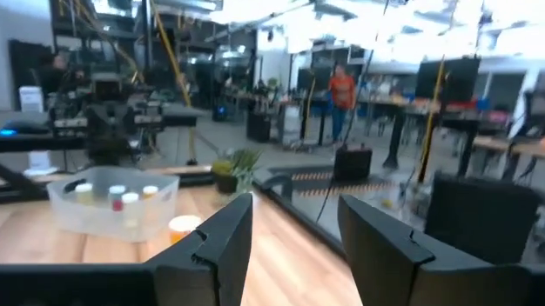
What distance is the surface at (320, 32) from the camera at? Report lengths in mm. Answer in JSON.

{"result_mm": 4932}

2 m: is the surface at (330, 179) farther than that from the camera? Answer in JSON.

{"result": true}

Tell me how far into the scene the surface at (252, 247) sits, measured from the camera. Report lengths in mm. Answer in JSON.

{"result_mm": 499}

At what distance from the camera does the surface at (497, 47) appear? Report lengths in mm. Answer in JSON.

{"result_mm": 3969}

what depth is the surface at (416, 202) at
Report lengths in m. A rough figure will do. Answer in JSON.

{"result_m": 2.99}

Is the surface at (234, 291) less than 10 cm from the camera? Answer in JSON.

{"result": true}

